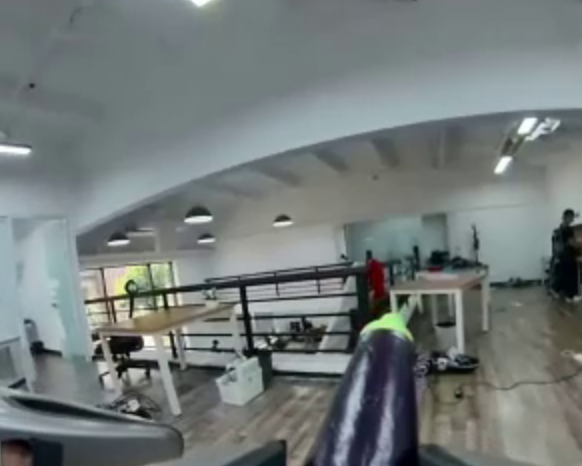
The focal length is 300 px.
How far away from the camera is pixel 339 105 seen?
267.6 cm

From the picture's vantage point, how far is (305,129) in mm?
2810

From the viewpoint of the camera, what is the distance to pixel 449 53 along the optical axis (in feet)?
7.387

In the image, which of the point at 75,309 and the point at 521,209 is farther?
the point at 521,209

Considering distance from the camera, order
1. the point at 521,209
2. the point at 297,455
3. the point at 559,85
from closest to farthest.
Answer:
the point at 297,455 < the point at 559,85 < the point at 521,209

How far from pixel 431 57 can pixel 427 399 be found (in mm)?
2790

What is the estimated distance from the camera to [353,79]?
2.634 metres

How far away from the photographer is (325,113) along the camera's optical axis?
8.968 ft

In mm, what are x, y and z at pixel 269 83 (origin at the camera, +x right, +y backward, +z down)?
(-252, -3028, -1498)

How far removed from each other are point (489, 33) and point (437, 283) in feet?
7.962

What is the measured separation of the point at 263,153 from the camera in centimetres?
299.4

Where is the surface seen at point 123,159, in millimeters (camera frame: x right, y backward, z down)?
(-2248, -4019, -1031)

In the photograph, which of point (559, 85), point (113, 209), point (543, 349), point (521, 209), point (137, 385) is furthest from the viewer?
point (521, 209)

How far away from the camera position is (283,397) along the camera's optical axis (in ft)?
7.492

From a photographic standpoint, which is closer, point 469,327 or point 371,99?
point 371,99

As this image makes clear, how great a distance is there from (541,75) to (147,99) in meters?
4.231

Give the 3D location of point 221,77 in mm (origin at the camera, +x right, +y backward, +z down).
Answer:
(-792, -3298, -1701)

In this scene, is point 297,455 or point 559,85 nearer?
point 297,455

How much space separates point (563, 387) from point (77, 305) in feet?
20.288

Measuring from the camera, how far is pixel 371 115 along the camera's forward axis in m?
2.531

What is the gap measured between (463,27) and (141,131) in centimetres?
371.5

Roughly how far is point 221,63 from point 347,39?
140.0 centimetres

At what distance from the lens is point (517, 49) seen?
6.501ft
